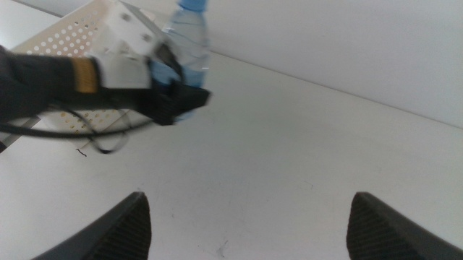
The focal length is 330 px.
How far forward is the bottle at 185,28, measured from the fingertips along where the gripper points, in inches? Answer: 10.4 inches.
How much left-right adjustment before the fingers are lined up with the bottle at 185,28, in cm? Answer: 5.7 centimeters to the left.
